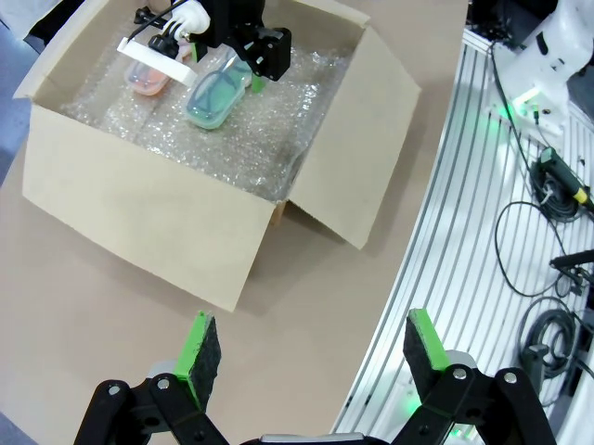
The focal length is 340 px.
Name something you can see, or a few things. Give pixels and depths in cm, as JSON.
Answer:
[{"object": "ribbed metal rail", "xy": [483, 232], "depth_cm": 58.1}]

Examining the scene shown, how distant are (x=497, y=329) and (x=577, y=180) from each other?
41.8 cm

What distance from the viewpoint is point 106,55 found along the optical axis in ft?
1.321

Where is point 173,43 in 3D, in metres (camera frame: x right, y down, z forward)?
(-0.106, -0.159, 0.246)

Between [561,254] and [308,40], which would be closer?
[308,40]

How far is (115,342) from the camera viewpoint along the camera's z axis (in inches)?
14.33

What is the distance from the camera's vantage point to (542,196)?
0.596 meters

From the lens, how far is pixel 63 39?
0.334 metres

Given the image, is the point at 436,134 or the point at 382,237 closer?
the point at 382,237

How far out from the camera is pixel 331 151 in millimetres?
326

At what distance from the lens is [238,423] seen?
360mm

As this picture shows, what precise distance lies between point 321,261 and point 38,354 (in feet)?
1.374

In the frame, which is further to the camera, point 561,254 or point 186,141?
point 561,254

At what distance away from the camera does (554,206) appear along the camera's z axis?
1.942 feet

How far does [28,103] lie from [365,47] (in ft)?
5.902

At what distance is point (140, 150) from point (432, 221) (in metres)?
0.491

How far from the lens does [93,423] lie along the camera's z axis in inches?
2.79

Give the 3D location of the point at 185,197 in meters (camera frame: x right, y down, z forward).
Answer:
(-0.109, -0.030, 0.316)
